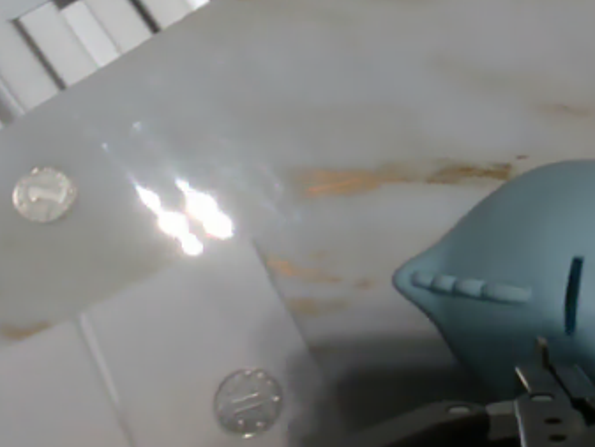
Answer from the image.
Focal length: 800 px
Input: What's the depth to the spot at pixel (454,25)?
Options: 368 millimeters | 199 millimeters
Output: 368 millimeters
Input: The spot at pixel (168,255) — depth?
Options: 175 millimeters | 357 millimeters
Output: 357 millimeters
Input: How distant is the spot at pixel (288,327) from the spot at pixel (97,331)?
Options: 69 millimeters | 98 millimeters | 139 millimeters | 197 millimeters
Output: 69 millimeters
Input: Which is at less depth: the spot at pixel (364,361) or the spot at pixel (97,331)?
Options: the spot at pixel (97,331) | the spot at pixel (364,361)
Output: the spot at pixel (97,331)
